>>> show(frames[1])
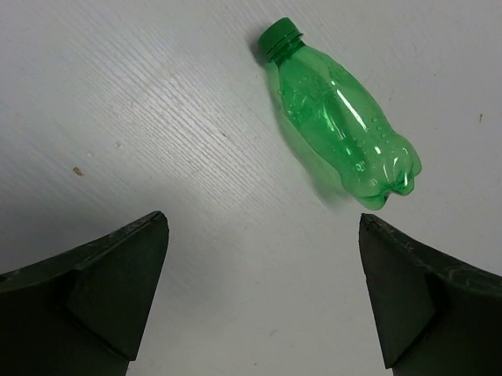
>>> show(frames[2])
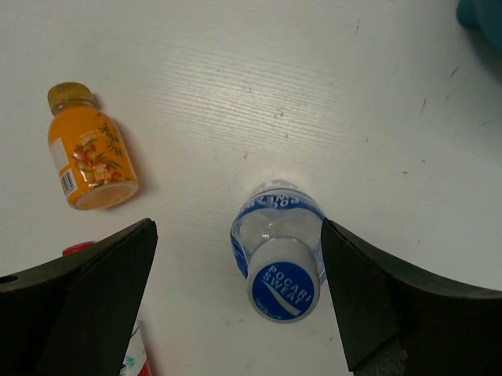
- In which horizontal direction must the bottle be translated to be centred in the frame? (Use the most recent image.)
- Right
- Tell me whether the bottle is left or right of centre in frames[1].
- Right
